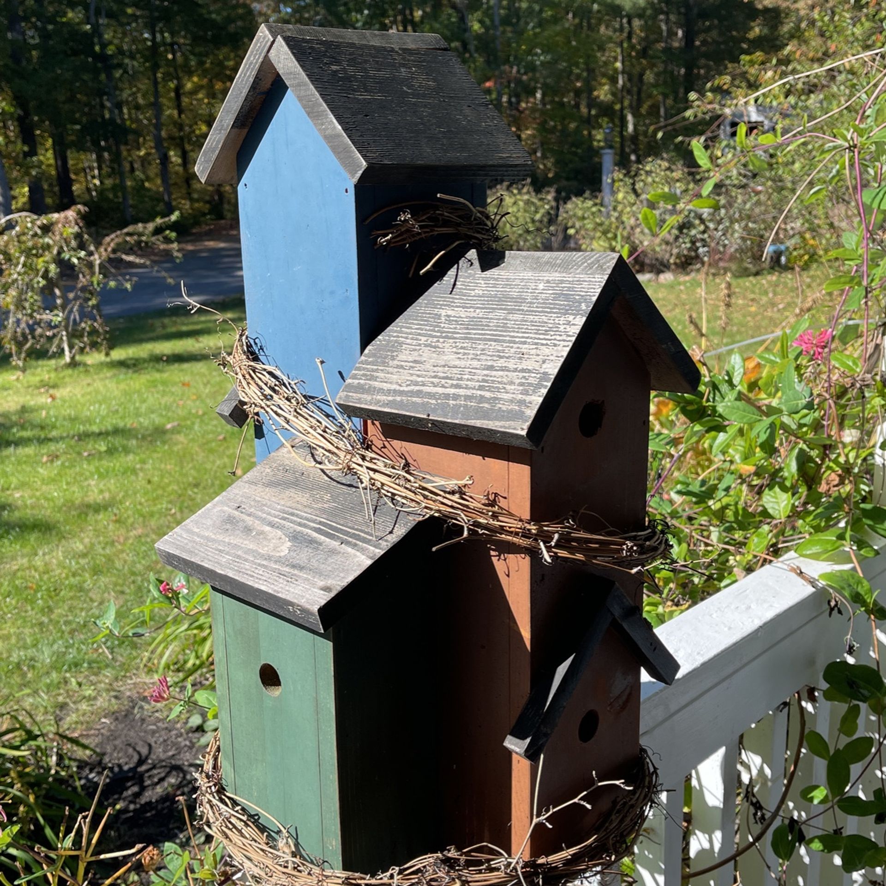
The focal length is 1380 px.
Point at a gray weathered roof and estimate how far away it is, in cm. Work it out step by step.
Location: (508, 345)
Endpoints: (340, 393), (654, 306)
Size in the image = √((654 - 340)² + (393 - 306)²) = 326 px
Real size ≈ 25.0 cm
Distance = focal length × real size / size in the image = 1380 × 25.0 / 326 = 105.8 cm
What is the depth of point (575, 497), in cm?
109.8
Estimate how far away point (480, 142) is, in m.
1.17
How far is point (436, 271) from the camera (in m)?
1.14
